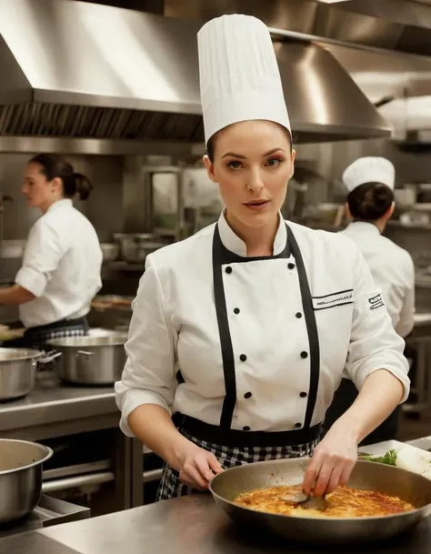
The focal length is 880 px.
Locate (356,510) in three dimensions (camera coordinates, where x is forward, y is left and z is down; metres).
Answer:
(1.57, -0.25, 0.42)

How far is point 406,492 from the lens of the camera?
1640 mm

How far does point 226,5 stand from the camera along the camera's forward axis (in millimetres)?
4574

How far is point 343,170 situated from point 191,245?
146 inches

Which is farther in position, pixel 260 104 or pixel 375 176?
pixel 375 176

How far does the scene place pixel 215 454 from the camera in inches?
75.5

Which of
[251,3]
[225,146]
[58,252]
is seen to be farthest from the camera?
[251,3]

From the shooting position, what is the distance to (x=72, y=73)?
10.5 ft

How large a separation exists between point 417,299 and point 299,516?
447 centimetres

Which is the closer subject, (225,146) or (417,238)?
(225,146)

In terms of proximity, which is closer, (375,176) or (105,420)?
(105,420)

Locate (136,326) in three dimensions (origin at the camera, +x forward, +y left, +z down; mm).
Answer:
(1909, 171, 107)

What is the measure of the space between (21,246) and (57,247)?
110 cm

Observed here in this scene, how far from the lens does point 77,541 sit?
152cm

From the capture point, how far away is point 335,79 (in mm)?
4434

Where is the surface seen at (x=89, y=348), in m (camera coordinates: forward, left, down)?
(3.38, 0.48, 0.28)

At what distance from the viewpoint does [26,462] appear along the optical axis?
2.07m

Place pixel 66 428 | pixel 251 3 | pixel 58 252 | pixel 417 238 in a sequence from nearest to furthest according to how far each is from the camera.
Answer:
pixel 66 428 → pixel 58 252 → pixel 251 3 → pixel 417 238

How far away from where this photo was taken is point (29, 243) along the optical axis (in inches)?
153

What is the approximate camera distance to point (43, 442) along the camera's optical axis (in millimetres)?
3268

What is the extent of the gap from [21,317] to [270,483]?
8.38ft

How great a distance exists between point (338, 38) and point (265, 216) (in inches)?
145

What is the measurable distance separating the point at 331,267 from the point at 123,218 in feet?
11.2
